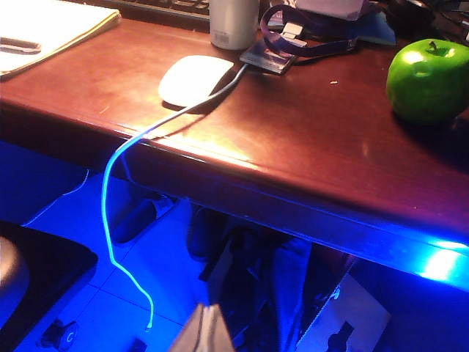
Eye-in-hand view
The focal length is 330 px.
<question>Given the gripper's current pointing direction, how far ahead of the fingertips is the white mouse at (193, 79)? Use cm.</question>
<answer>30.9</answer>
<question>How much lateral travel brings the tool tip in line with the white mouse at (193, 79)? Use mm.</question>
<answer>46 left</answer>
